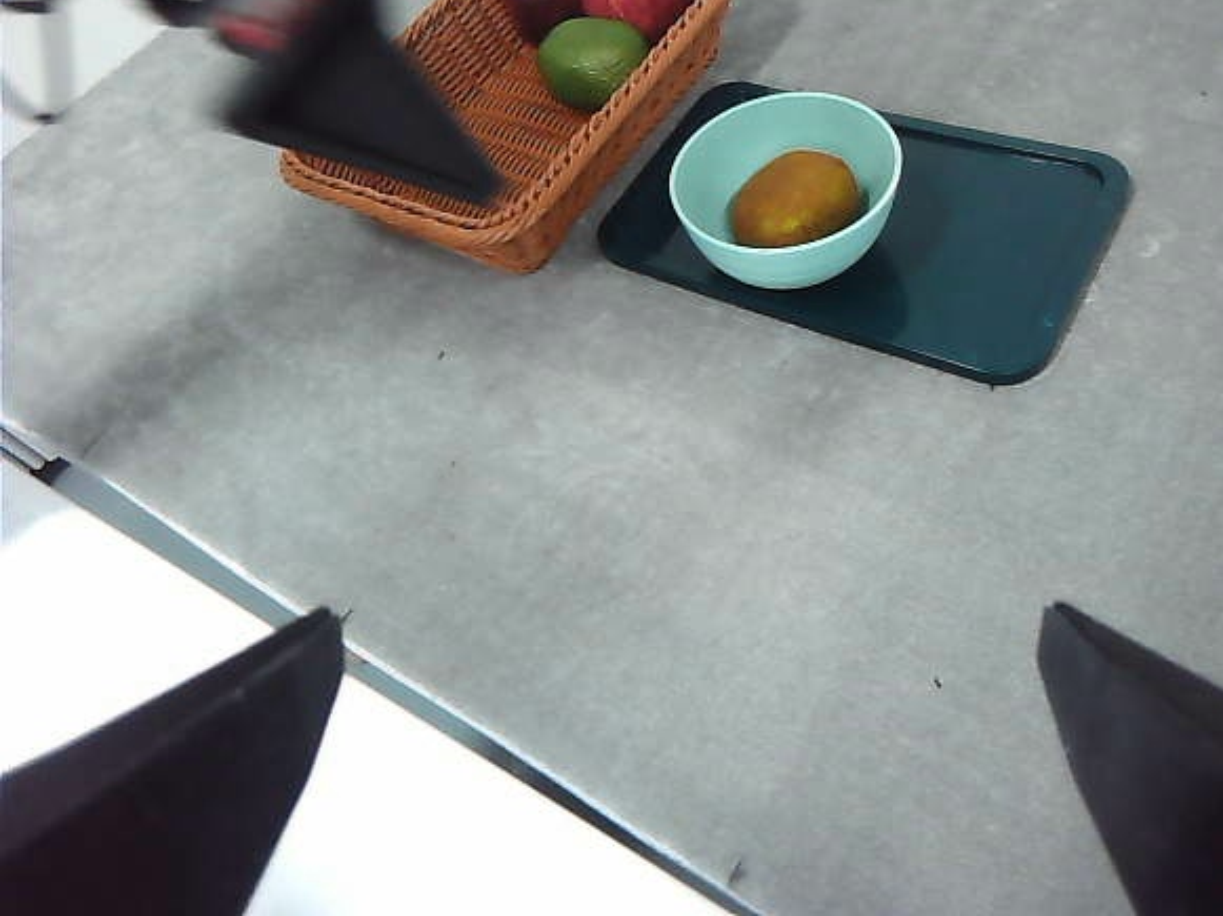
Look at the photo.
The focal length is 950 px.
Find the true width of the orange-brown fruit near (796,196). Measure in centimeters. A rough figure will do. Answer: 7 centimeters
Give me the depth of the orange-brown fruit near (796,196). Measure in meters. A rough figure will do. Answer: 0.49 meters
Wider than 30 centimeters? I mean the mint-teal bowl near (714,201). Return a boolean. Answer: False
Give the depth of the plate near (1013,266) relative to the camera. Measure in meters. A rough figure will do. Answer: 0.49 meters
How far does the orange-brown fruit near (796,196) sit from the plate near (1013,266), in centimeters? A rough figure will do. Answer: 12 centimeters
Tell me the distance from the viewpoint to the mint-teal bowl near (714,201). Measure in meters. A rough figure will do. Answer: 0.53 meters
